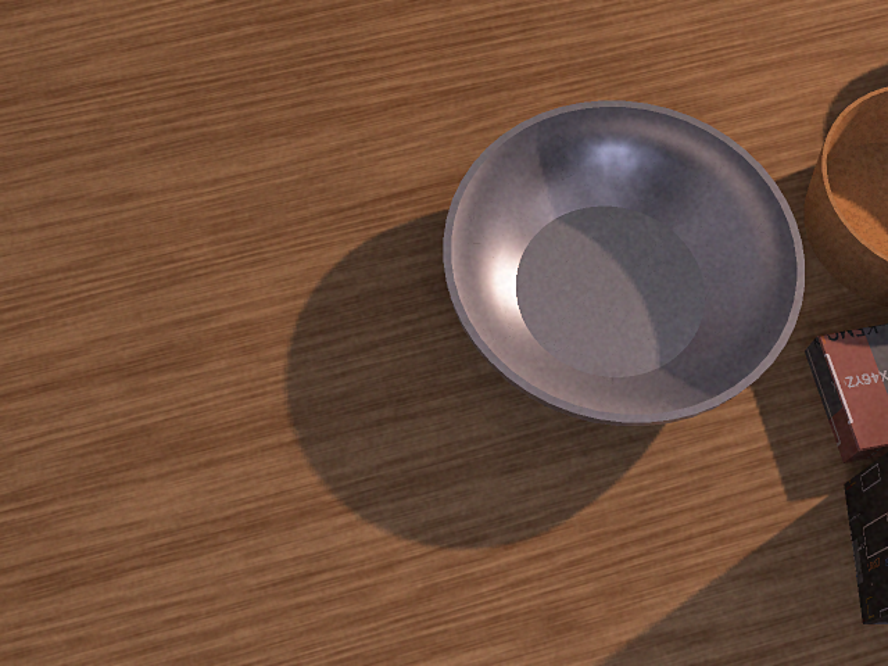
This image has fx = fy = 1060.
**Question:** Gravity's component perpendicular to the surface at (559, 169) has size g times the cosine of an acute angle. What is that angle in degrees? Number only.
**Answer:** 42

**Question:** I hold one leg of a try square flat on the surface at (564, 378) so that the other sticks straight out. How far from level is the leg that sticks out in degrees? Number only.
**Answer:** 56

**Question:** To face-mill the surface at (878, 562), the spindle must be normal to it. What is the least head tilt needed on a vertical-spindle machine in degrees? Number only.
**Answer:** 90

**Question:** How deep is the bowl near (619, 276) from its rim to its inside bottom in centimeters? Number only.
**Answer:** 4.0

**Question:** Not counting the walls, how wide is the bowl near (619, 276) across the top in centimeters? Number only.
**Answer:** 15.8

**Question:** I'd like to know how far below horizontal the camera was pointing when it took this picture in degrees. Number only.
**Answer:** 67

